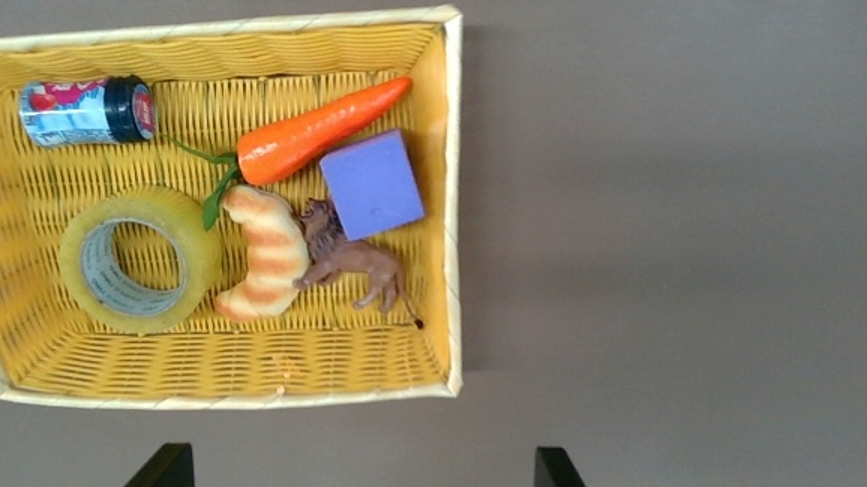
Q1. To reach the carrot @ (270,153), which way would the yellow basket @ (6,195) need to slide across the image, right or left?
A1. Right.

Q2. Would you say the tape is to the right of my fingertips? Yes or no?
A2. No.

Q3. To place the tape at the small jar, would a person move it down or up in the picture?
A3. Up.

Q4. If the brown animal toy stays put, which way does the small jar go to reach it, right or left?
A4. Right.

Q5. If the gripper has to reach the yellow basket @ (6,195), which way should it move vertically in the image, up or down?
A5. Up.

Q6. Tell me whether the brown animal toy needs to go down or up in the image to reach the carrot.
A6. Up.

